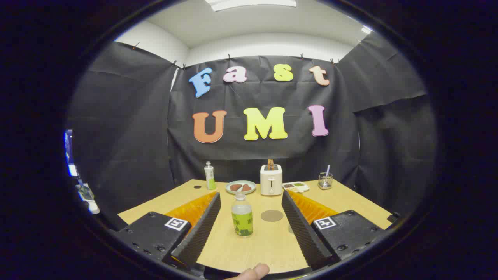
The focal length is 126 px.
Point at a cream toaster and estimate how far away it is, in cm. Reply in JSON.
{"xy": [271, 179], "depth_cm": 62.2}
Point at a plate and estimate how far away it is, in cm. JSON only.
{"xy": [228, 189], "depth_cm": 72.2}
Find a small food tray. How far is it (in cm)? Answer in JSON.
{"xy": [296, 187], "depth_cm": 70.0}
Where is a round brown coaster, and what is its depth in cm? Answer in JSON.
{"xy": [271, 215], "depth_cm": 42.8}
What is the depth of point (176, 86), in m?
1.009
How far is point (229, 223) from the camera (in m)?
0.372
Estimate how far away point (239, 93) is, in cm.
103.3
